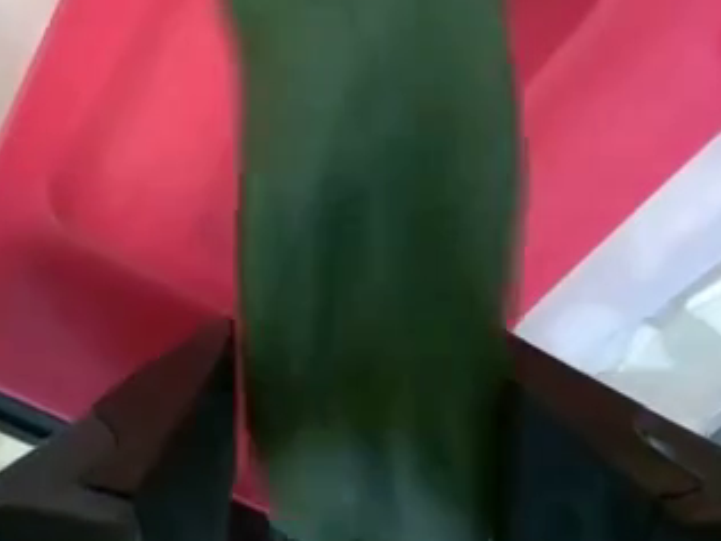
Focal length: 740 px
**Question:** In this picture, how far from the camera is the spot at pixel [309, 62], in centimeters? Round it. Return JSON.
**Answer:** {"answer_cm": 8}

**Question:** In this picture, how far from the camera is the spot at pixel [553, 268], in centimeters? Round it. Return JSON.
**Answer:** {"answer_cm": 18}

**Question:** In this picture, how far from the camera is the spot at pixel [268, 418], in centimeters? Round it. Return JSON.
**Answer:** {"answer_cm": 9}

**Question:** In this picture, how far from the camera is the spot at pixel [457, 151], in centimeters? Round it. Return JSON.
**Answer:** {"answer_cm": 8}

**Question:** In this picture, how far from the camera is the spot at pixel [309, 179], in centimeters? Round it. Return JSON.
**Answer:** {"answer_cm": 8}

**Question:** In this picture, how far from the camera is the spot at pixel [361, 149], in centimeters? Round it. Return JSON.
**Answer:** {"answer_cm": 8}

